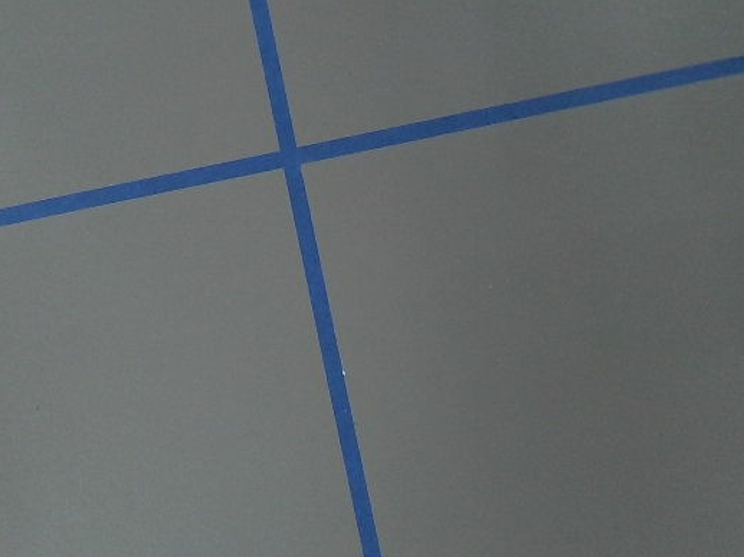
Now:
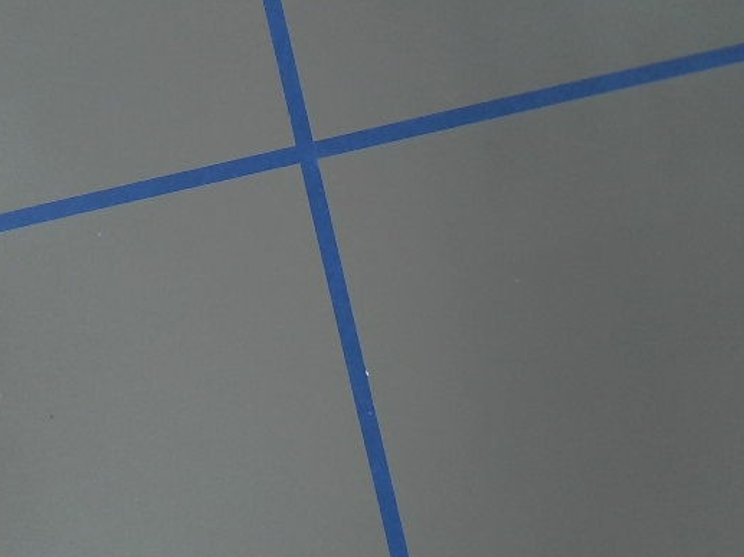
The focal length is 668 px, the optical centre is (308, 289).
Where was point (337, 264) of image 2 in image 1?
[317, 266]
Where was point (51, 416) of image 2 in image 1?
[37, 408]
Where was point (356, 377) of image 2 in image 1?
[333, 377]
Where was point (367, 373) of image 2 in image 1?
[344, 373]
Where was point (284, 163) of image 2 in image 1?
[268, 167]
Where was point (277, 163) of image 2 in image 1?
[261, 167]
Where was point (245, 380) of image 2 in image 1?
[226, 377]
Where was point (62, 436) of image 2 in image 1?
[48, 427]
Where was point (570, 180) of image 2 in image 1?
[545, 190]
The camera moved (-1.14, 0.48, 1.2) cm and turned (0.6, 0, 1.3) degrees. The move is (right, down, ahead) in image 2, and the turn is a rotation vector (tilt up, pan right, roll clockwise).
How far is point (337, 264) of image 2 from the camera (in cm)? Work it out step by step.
Match in image 1: (317, 266)
Lens distortion: small
With the camera's turn undone = (317, 266) rotated by (-0.6, 0, -1.3) degrees = (317, 273)
Parallax in x = 317 - 337 = -20 px
Pixels from centre = 317 - 308 = 9 px
Depth = (focal length * move right - pixels from centre * move ahead) / parallax = (668 * (-1.14) - 9 * 1.2) / (-20) = (-761.52 - 10.8) / (-20) = -772.32 / (-20) = 38.6 cm
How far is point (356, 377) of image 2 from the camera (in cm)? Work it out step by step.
Match in image 1: (333, 377)
Lens distortion: small
With the camera's turn undone = (333, 377) rotated by (-0.6, 0, -1.3) degrees = (335, 384)
Parallax in x = 335 - 356 = -21 px
Pixels from centre = 335 - 308 = 27 px
Depth = (focal length * move right - pixels from centre * move ahead) / parallax = (668 * (-1.14) - 27 * 1.2) / (-21) = (-761.52 - 32.4) / (-21) = -793.92 / (-21) = 37.8 cm
